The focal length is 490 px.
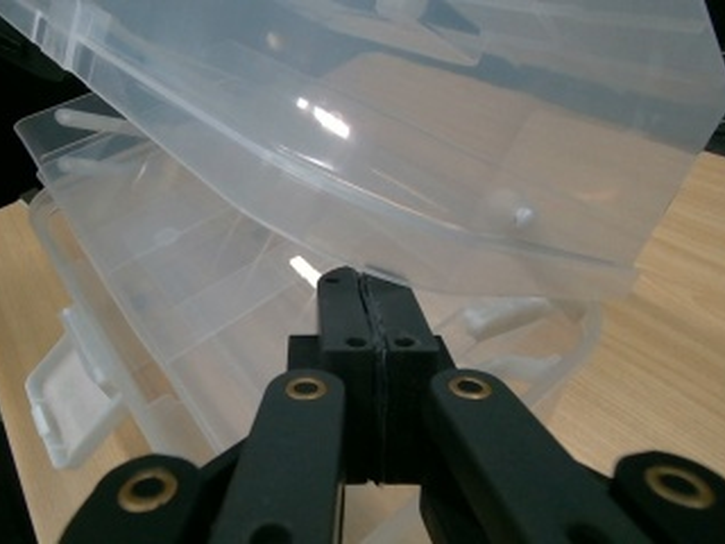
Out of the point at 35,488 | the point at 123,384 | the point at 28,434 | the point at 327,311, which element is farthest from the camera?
the point at 28,434

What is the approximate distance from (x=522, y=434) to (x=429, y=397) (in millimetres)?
14

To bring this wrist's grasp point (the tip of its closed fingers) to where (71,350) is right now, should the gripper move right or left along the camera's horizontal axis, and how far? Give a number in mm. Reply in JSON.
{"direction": "left", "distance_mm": 155}

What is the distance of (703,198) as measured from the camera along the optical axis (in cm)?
43.1

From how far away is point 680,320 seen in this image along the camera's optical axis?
0.341 m

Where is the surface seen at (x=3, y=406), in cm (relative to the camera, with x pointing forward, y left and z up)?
(31.9, 25.1, -9.4)

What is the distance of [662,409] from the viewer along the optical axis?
29.5 centimetres

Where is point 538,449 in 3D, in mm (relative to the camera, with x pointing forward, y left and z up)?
(61, -21, -21)

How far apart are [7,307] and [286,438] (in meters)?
0.442

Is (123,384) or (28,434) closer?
(123,384)

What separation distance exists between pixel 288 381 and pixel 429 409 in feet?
0.069

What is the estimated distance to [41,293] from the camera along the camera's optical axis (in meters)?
0.400

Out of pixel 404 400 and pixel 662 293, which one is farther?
pixel 662 293

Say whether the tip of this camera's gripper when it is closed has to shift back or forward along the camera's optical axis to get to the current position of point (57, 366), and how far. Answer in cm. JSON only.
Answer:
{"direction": "forward", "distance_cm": 13.9}

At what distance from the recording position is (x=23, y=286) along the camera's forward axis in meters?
0.409

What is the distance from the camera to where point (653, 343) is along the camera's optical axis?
329 mm

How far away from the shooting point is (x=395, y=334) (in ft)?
0.277

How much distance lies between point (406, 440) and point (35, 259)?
1.565 feet

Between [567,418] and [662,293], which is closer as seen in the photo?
[567,418]

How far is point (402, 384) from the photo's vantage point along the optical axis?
0.262 feet

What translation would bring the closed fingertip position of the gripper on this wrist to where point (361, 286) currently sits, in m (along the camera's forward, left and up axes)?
(0.005, -0.001, 0.005)

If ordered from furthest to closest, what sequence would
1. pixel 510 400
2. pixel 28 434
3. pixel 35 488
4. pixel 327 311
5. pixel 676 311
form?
pixel 676 311
pixel 28 434
pixel 35 488
pixel 327 311
pixel 510 400

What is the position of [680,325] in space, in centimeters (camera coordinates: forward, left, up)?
(33.8, -20.5, -3.5)

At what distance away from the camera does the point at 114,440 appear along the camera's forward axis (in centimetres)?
29.5

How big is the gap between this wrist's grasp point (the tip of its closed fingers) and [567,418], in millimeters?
229

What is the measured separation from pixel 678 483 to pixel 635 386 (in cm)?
28.2

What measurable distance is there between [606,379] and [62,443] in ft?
1.002
